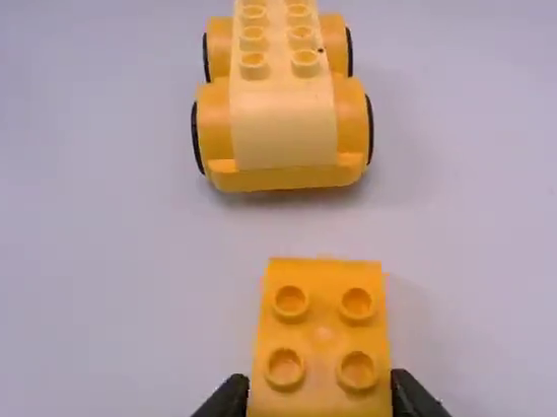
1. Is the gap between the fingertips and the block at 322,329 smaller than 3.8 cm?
yep
